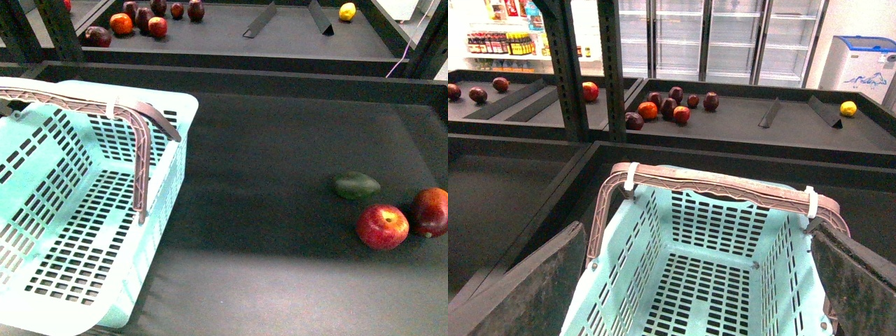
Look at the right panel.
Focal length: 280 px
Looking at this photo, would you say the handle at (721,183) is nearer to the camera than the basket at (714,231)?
yes
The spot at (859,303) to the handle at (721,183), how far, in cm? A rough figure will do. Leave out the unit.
23
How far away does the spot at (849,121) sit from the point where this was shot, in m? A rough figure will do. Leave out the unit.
1.31
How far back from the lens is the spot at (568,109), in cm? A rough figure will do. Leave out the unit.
85
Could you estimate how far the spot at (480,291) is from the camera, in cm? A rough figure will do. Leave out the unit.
44
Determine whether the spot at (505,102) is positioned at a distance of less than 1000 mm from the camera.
no
